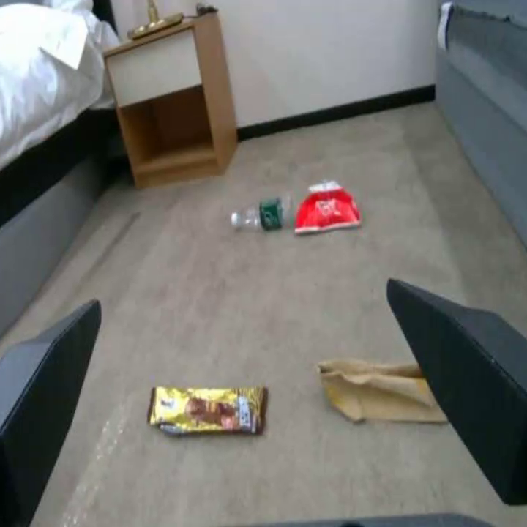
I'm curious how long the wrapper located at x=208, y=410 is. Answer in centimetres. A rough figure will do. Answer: 20 centimetres
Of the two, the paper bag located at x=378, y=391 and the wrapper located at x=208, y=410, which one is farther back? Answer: the wrapper
